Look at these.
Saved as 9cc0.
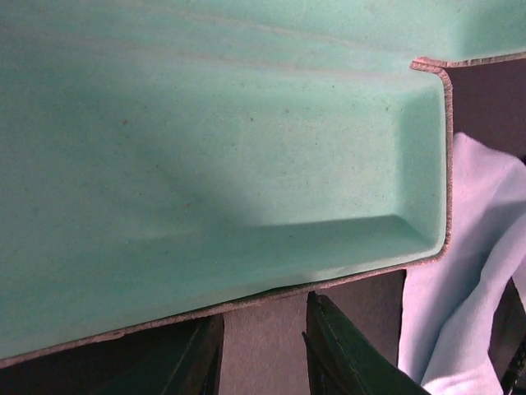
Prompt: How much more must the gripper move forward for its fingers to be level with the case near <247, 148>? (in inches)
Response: About 0.7 in

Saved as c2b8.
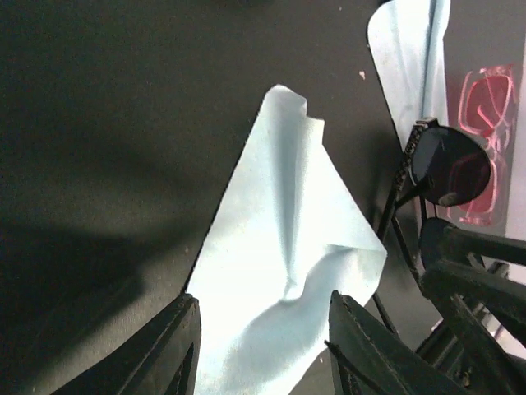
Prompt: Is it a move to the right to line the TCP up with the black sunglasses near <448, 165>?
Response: Yes

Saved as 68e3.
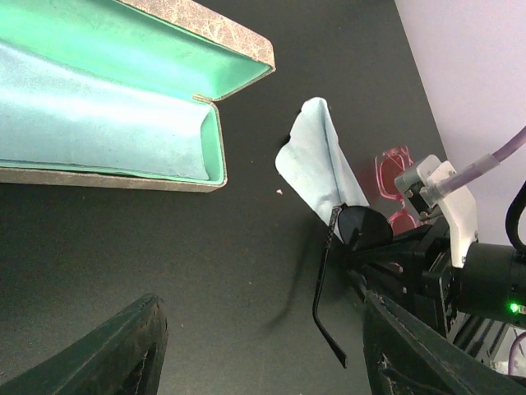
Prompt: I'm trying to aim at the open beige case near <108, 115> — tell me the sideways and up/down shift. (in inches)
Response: Left: 3.8 in, then up: 1.3 in

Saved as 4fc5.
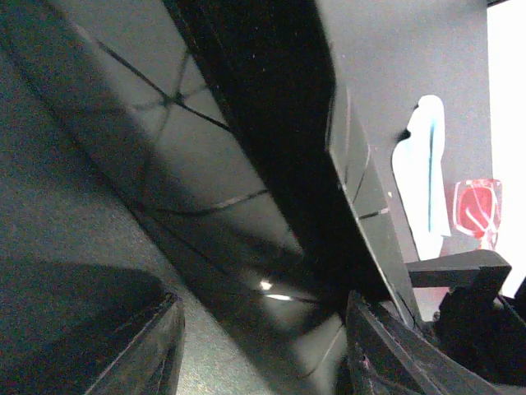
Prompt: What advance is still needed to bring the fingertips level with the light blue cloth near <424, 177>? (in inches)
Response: About 7.5 in

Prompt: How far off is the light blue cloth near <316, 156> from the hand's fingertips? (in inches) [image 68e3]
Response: About 10.1 in

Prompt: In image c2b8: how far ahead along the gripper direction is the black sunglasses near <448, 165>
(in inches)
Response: About 5.2 in

